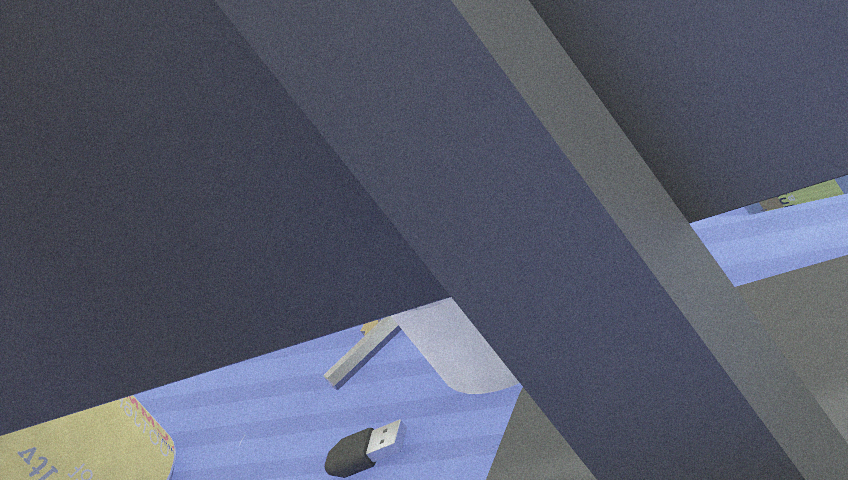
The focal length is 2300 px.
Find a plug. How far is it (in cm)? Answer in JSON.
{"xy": [365, 449], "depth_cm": 77.5}
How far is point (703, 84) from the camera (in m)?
0.546
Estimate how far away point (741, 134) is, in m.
0.553
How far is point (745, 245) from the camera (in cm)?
74.2
